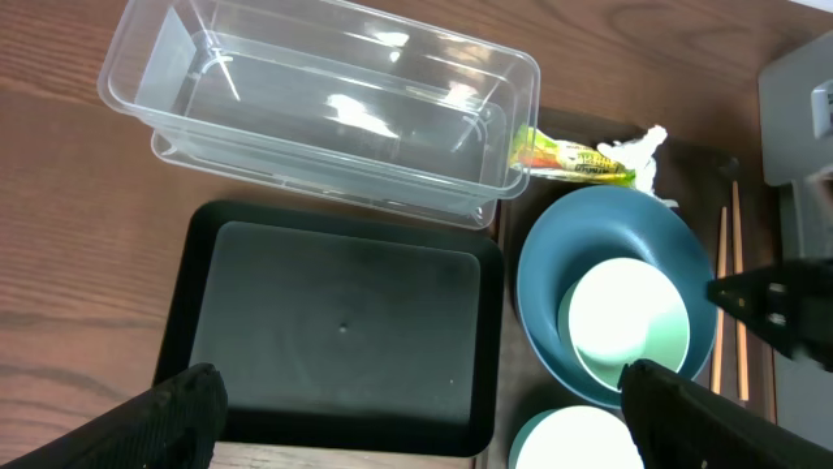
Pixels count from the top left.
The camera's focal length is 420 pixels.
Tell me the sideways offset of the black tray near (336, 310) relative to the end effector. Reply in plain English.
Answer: 0.075 meters left or so.
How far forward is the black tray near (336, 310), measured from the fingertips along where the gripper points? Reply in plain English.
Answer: About 0.243 meters along the axis.
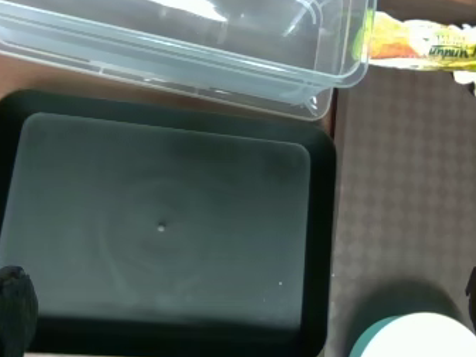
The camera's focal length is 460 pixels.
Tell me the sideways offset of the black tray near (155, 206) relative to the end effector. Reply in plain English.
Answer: 0.077 meters left or so.
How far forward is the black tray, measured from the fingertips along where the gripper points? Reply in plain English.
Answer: About 0.244 meters along the axis.
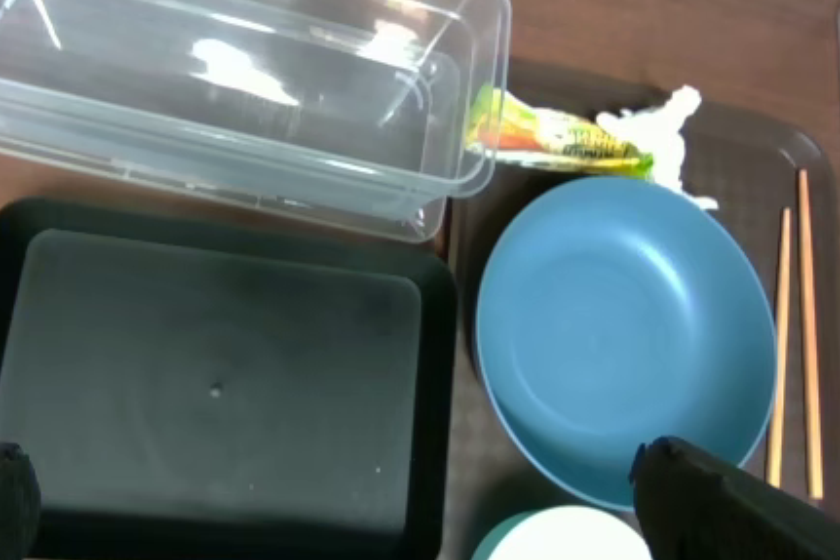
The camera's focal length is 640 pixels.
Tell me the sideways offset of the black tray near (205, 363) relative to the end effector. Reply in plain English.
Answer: 0.075 meters left or so.
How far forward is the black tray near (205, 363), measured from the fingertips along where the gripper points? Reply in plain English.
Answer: About 0.243 meters along the axis.
